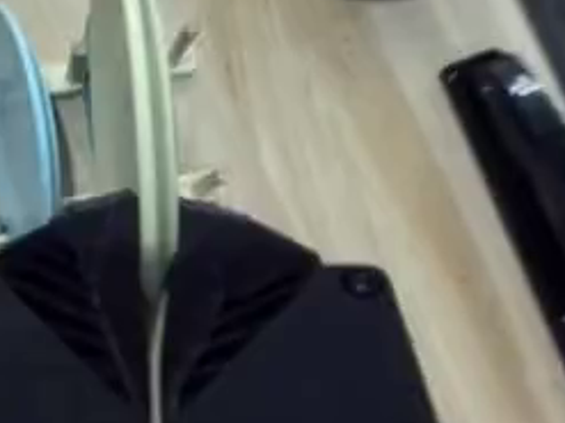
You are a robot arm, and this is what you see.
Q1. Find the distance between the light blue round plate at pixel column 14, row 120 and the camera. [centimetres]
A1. Approx. 33.3 cm

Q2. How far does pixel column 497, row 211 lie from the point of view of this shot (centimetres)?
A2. Approx. 48.0 cm

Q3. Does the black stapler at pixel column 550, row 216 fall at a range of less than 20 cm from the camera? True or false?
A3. False

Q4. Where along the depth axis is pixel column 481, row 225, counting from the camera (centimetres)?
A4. Approx. 47.7 cm

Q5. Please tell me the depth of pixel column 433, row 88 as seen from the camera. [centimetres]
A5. Approx. 47.7 cm

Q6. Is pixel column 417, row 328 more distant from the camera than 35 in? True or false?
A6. False

